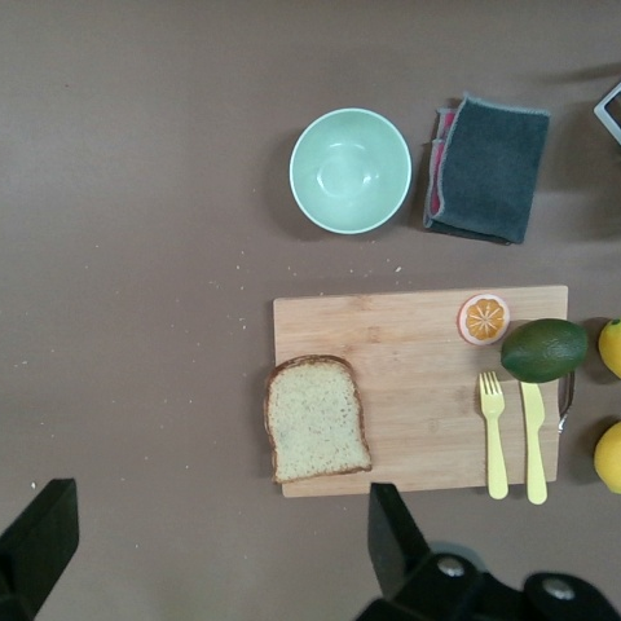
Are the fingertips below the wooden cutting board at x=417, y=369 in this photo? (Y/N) Y.
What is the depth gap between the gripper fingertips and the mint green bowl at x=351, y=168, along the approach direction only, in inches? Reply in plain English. Depth-wise, along the approach, the mint green bowl at x=351, y=168 lies in front of the fingers by 15.0 in.
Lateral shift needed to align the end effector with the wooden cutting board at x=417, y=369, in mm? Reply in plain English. To line the gripper up with the wooden cutting board at x=417, y=369, it needs to move 191 mm to the right.
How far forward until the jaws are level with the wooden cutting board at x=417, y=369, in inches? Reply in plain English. The fingertips would draw even with the wooden cutting board at x=417, y=369 after a forward move of 15.6 in.
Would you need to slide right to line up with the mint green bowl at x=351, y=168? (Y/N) Y
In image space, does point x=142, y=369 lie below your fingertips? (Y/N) N.
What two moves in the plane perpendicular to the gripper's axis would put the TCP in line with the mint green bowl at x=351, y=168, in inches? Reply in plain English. To center the mint green bowl at x=351, y=168 on the tool axis, the gripper moves 4.3 in to the right and 6.6 in up.
